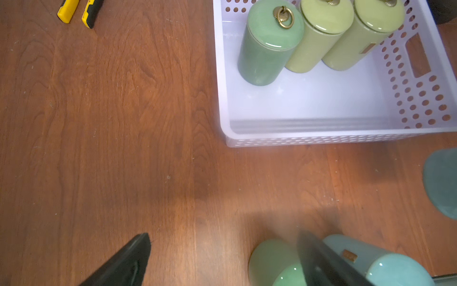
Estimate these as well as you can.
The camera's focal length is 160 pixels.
Vertical direction in the photo, the tea canister at column 329, row 15 to the basket at column 376, row 101: down.
To be horizontally centred in the photo, the tea canister at column 329, row 15 would need to move left.
Horizontal direction the basket at column 376, row 101 must be moved in the image to align with the gripper: left.
